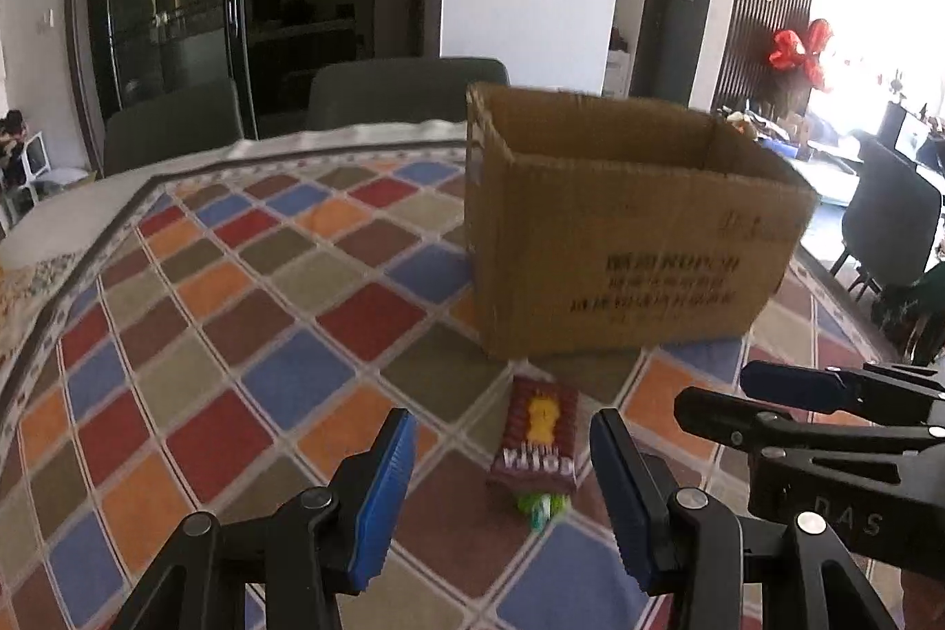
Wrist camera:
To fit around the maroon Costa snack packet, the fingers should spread 1.6 inches.
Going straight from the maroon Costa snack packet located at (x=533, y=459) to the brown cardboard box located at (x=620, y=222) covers 5.3 inches.
